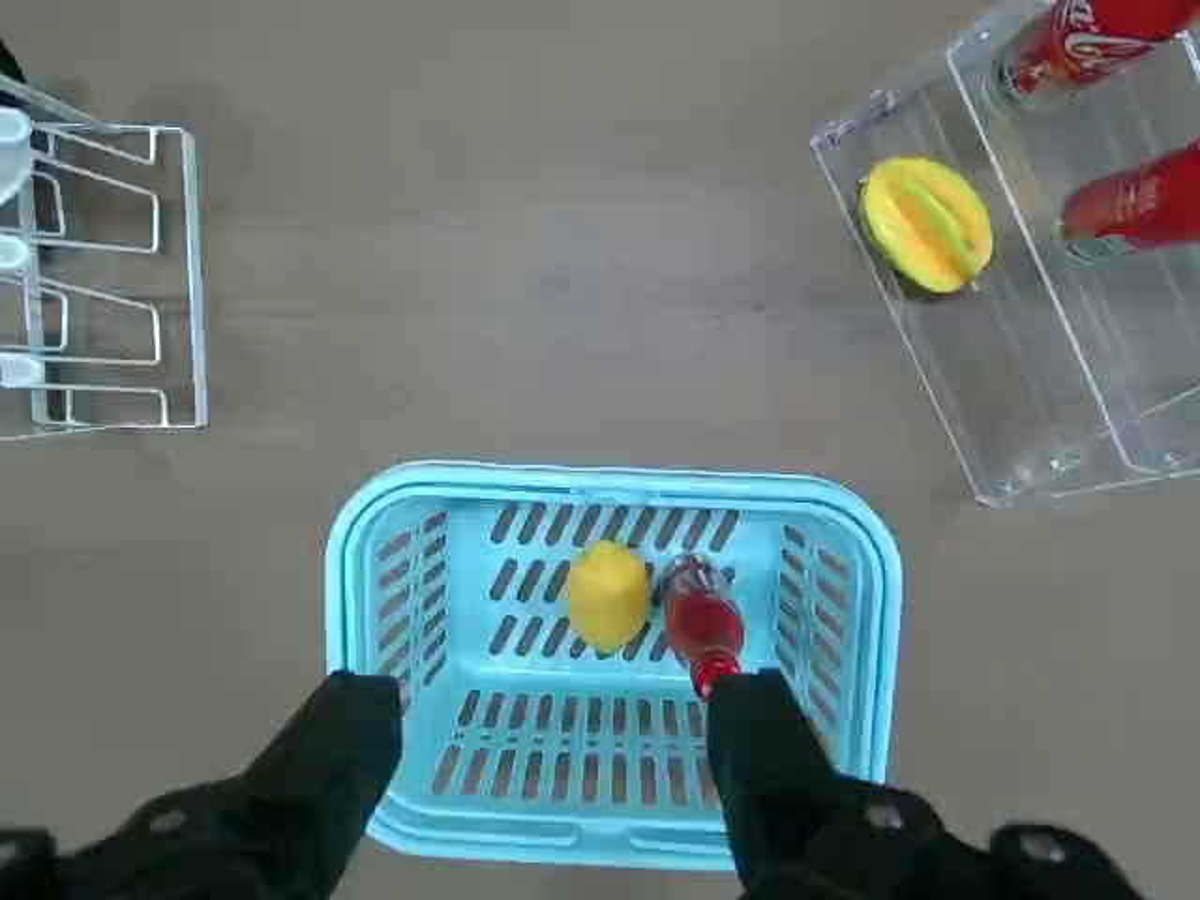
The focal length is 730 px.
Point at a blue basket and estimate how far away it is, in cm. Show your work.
Pixel: (600, 486)
Opposite edges: (324, 656), (894, 678)
Size in pixels = √((894 − 324)² + (678 − 656)²) = 570 px
Actual size ≈ 32.1 cm
Distance from the camera = focal length × actual size / size in pixels = 730 × 32.1 / 570 = 41.1 cm
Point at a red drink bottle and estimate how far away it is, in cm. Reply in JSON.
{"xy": [702, 625], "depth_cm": 44.7}
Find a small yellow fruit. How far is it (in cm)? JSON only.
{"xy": [608, 595], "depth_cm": 52.7}
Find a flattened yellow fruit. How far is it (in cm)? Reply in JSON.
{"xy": [925, 220], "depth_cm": 48.9}
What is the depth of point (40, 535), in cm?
59.6
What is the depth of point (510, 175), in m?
0.551
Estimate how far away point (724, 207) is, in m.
0.549
